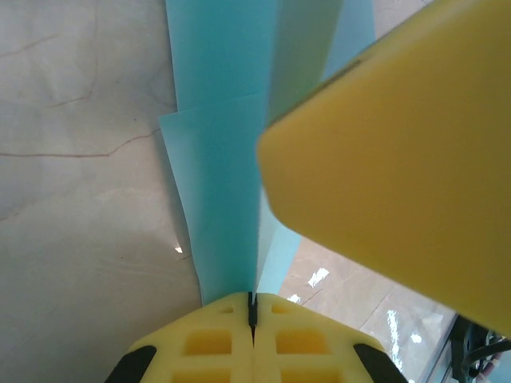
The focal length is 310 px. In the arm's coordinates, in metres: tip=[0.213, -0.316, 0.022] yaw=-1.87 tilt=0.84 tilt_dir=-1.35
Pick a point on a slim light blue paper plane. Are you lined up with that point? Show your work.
Slim light blue paper plane: pixel (249, 57)
Where the gripper would land, going straight down: (241, 305)
Offset right in the image ~ 0.003 m
Offset up in the image ~ 0.074 m
Image right, in the arm's axes = (cos(yaw), sin(yaw)) = (cos(-1.87), sin(-1.87)) = (-0.295, -0.956)
Image up, in the arm's axes = (-sin(yaw), cos(yaw)) = (0.956, -0.295)
Move = offset right * image right + offset up * image up = 0.003 * (-0.295, -0.956) + 0.074 * (0.956, -0.295) = (0.070, -0.025) m
Target = tip + move = (0.213, -0.316) + (0.070, -0.025) = (0.283, -0.341) m
Distance to move = sqrt(0.070**2 + (-0.025)**2) = 0.074 m
Lined up (within 0.02 m)? 0.074 >= 0.02, so no
